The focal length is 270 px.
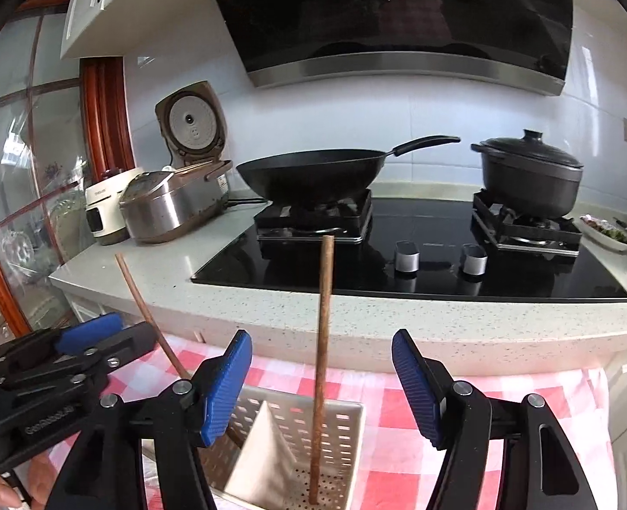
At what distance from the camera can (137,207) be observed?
1.881ft

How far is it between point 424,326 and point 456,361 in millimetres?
61

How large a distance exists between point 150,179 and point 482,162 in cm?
76.7

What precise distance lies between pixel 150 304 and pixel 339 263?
1.069 feet

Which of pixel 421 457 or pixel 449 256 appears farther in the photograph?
pixel 449 256

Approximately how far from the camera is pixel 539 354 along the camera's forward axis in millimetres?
222

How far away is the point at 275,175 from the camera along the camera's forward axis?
424mm

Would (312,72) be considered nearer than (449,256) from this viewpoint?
No

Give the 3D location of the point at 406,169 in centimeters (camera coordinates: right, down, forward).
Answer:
(27.9, -26.0, 74.5)

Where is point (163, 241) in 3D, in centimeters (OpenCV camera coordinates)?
(-40.8, -4.2, 64.4)

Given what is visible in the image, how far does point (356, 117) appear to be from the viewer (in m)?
0.712

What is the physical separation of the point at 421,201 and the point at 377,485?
2.146 feet

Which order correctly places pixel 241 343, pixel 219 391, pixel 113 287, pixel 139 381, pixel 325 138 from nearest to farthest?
pixel 219 391, pixel 241 343, pixel 139 381, pixel 113 287, pixel 325 138

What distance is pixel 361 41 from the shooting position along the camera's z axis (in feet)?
1.626

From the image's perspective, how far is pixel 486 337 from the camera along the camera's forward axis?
0.242 metres

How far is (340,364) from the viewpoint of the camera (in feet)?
1.067

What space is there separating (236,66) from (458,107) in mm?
715

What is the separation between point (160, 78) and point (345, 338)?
1.172 meters

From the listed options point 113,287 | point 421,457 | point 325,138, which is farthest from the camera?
point 325,138

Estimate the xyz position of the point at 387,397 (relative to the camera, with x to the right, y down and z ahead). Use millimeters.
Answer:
(94, 180, 297)

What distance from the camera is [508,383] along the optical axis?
0.865 feet

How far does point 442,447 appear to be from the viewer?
6.1cm
